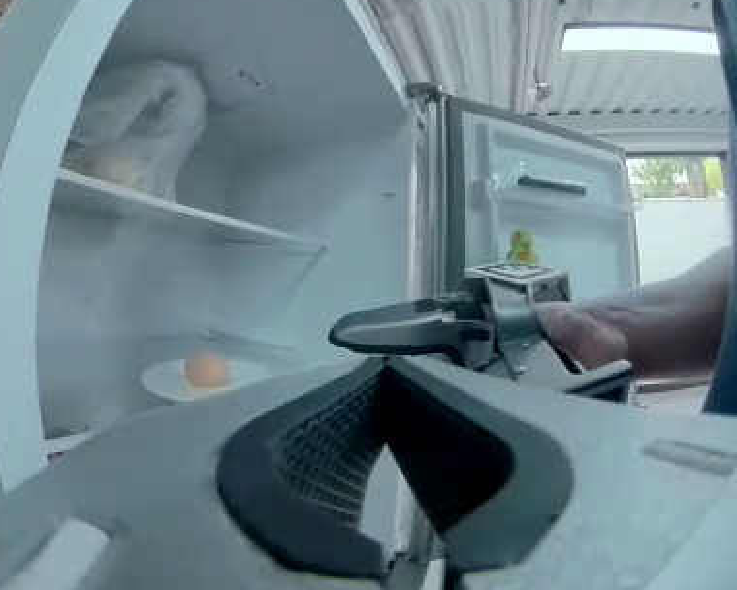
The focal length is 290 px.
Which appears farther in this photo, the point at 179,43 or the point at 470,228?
the point at 470,228

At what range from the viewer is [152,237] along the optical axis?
0.466 metres

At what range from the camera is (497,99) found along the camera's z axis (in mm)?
2190

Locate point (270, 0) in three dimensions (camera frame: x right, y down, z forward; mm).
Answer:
(-110, -287, 195)

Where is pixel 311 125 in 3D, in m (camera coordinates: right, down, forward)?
(-0.106, -0.290, 0.449)

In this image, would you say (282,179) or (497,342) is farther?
(282,179)

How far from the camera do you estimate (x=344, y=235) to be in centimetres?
49.1

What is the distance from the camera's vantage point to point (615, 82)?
1.592 meters

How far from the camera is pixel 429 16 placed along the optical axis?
1049mm

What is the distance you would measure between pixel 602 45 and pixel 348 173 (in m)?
1.795

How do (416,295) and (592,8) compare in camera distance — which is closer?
(416,295)

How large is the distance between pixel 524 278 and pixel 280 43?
0.366 metres

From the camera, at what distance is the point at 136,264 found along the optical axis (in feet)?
1.474

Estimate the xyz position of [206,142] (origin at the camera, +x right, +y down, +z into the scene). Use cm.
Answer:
(-33.0, -28.4, 49.1)

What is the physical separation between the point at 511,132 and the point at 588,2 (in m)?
1.916

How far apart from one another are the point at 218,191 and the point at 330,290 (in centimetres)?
33.7

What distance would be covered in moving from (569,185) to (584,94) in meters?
2.756

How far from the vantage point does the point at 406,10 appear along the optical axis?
3.533ft

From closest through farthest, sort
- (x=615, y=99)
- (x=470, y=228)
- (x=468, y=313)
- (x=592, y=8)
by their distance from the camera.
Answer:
(x=468, y=313), (x=470, y=228), (x=592, y=8), (x=615, y=99)

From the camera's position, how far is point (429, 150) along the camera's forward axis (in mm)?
429

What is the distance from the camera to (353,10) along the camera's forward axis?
217mm

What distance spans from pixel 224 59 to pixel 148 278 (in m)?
0.396

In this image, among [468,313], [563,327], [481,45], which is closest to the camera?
[563,327]
